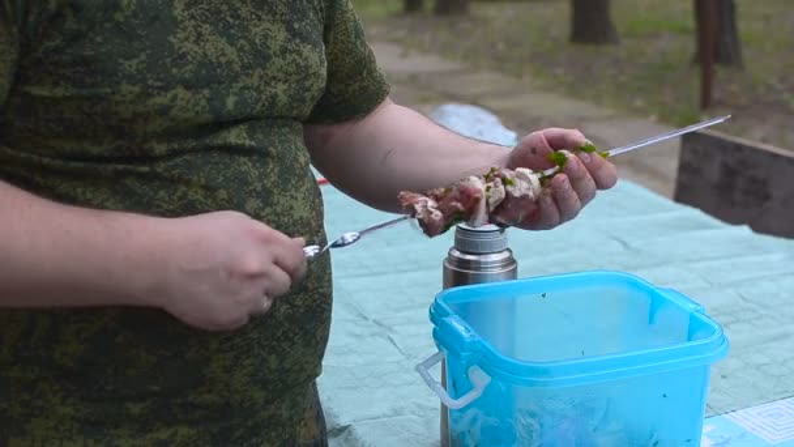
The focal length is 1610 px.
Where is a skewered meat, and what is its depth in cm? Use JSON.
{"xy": [476, 200], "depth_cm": 148.0}
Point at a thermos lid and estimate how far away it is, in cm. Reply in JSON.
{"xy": [479, 239], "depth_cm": 175.7}
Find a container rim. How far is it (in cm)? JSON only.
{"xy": [573, 367], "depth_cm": 147.9}
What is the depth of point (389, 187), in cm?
157.7
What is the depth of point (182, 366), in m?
1.351
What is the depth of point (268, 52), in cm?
136.6
